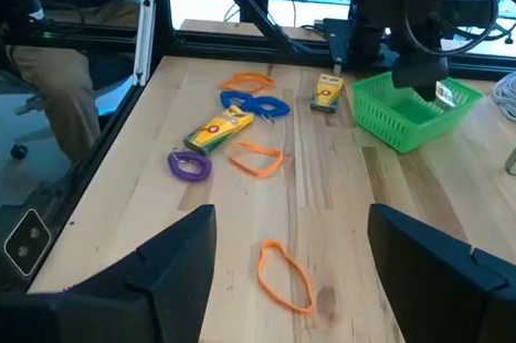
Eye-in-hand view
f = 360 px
Prompt: in the image, relative to the purple coil, is the green basket near x=402, y=118 left or right?
(A) left
(B) right
Response: (B)

Prompt: Based on the photo, is the purple coil narrow enough to grip with fingers that open to 2 cm?
(A) No
(B) Yes
Response: (A)

